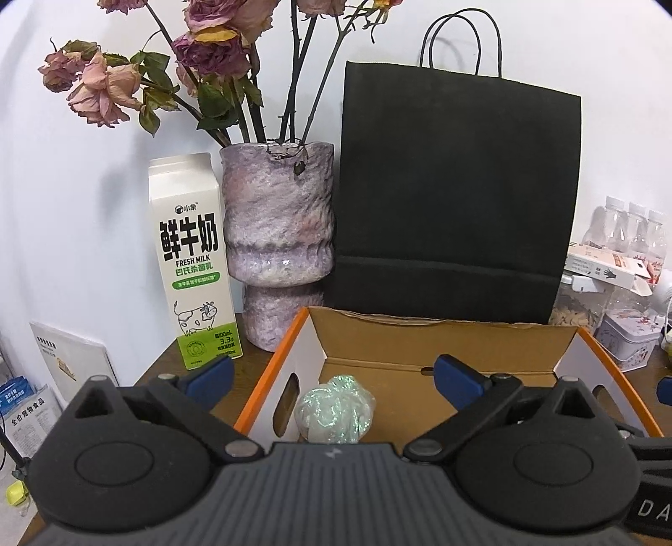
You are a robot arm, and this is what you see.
[request] Estimate the true distance between the open cardboard box at x=420, y=349 and the milk carton at x=191, y=261. Answer in inches. Digits only.
[reply] 10.2
[request] How far is the open cardboard box at x=420, y=349 from me, looking through this camera (inches)? Digits only.
[reply] 13.0
[request] From the camera's point of view, which is nearer: the spot at x=128, y=510 or the milk carton at x=191, y=261?
[reply] spot at x=128, y=510
[request] Determine whether the spot at x=401, y=236 is located at a distance greater than 19 inches from the camera. (yes/no)
[reply] no
[request] Give me the depth of the spot at x=592, y=196. Answer in inches. Digits only.
[reply] 13.6
[request] Can you tell how far the spot at x=418, y=90 is from the camera (inches)? Digits only.
[reply] 10.0
[request] Give me the depth of the spot at x=519, y=43. Answer in inches. Digits only.
[reply] 11.1
[request] What's the depth of the spot at x=519, y=323 in this frame (inches)? Digits only.
[reply] 11.8
